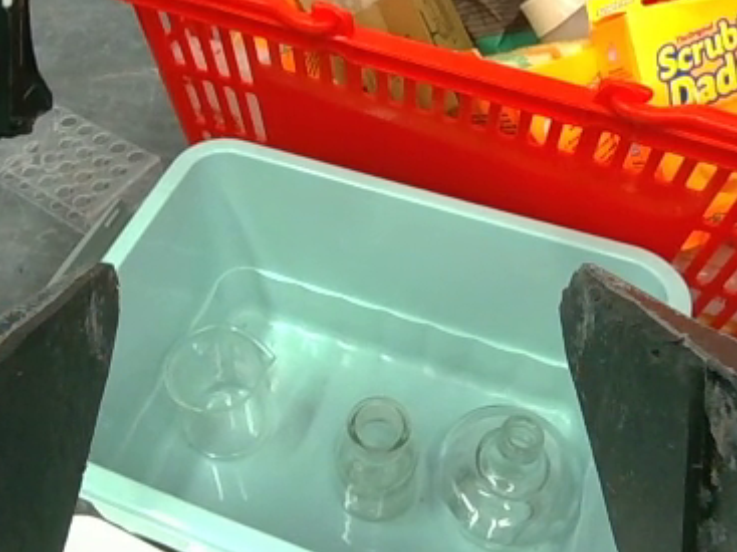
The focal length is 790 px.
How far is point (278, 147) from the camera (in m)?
0.50
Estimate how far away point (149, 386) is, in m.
0.46
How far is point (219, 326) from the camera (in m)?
0.52
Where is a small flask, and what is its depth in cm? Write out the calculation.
Pixel: (376, 448)
Edges: (338, 459), (416, 459)
Apparent span = 416 - 338 = 78 px
Actual span ≈ 4.3 cm
Distance from the camera = focal length × actual span / apparent span = 790 × 4.3 / 78 = 43.6 cm
